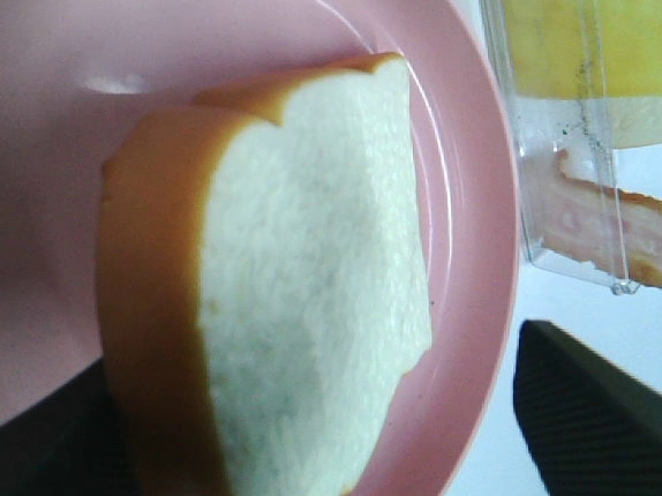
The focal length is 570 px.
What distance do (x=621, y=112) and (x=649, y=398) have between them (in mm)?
291

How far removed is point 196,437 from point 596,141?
22.3cm

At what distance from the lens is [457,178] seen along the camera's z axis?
22.7 centimetres

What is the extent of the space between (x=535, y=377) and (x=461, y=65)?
128 mm

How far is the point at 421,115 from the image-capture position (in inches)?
8.33

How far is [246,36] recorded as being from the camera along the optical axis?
16.4 centimetres

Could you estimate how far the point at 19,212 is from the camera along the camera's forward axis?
129 millimetres

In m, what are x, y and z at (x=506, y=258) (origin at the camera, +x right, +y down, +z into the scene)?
(0.071, 0.004, 0.231)

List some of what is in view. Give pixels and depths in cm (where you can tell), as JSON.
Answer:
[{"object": "plate", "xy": [463, 194], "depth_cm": 22.9}, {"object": "slice", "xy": [307, 308]}]

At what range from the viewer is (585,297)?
1.195 feet

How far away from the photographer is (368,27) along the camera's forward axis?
18.7 centimetres

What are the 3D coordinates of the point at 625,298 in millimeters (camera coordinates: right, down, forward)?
(211, 36, 411)

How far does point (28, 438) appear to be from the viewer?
3.14 inches

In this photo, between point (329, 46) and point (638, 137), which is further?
point (638, 137)

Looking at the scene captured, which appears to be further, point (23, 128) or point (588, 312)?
point (588, 312)

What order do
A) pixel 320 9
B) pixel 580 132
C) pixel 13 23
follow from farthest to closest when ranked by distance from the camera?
1. pixel 580 132
2. pixel 320 9
3. pixel 13 23

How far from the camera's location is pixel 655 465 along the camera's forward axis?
2.90 inches

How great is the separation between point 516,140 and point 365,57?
0.125 meters
